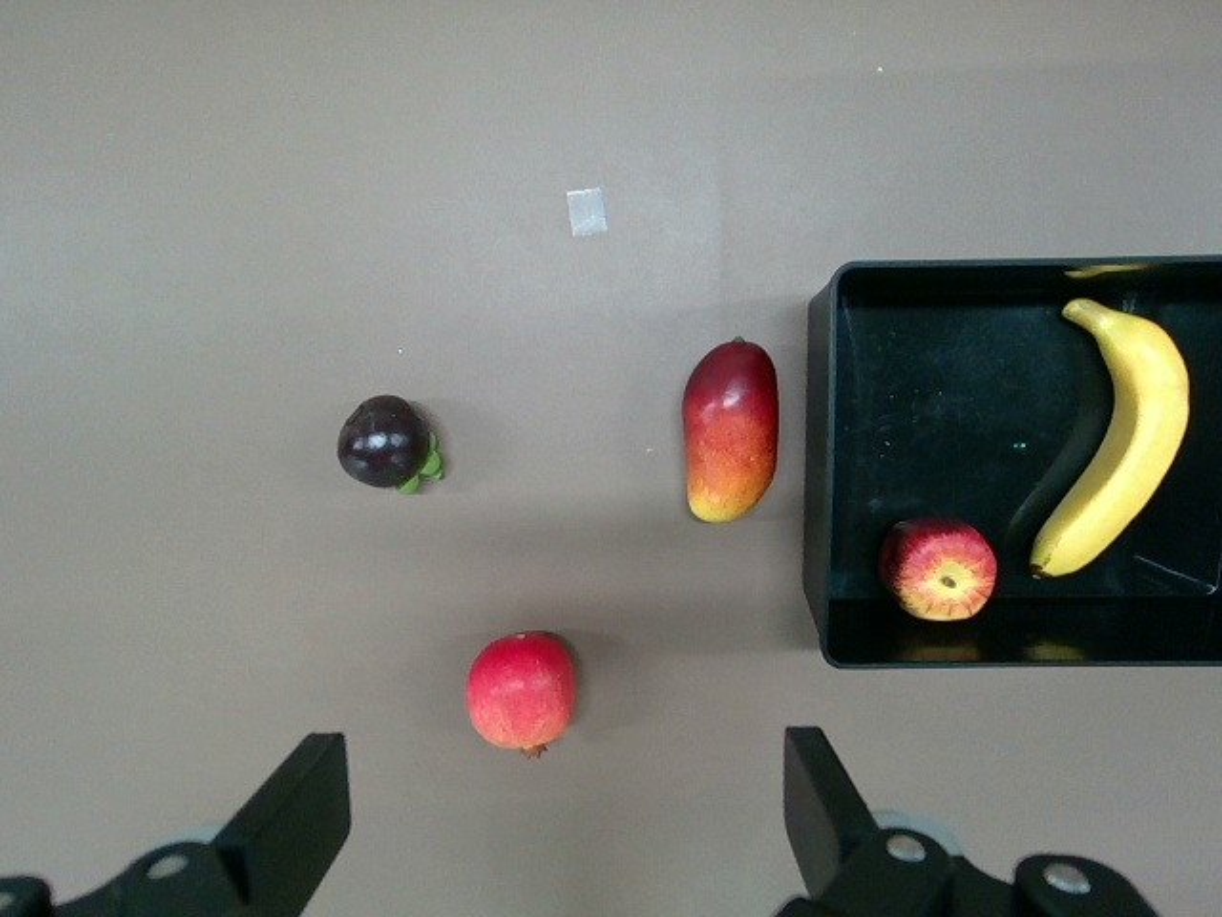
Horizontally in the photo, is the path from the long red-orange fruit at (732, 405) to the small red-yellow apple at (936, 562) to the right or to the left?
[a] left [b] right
b

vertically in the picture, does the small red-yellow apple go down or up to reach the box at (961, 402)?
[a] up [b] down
a

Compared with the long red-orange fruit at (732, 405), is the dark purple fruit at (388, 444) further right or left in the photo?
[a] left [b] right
a

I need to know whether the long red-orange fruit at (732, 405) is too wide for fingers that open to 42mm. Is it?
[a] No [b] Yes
b

